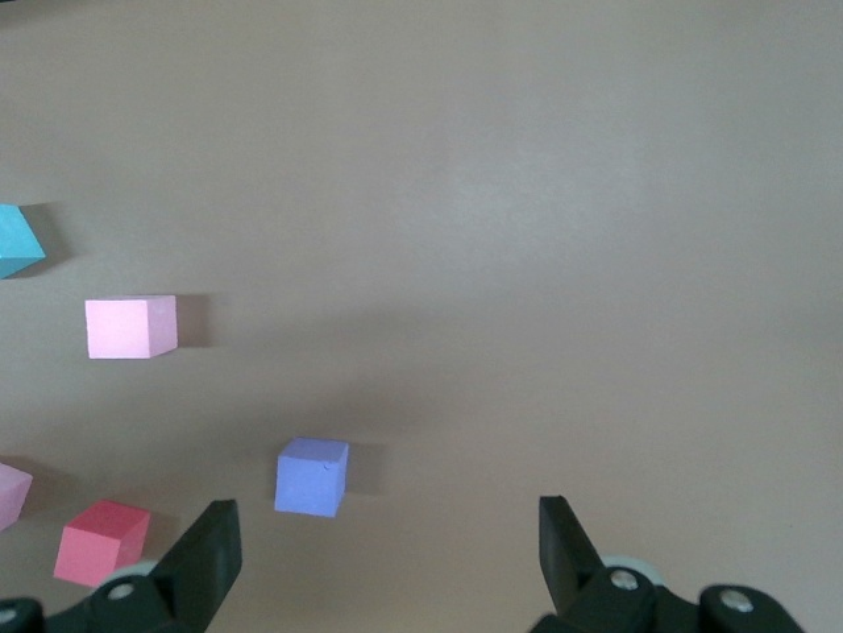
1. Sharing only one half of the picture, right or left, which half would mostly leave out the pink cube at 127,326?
Right.
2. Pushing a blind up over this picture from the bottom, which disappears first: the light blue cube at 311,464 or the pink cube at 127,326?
The light blue cube.
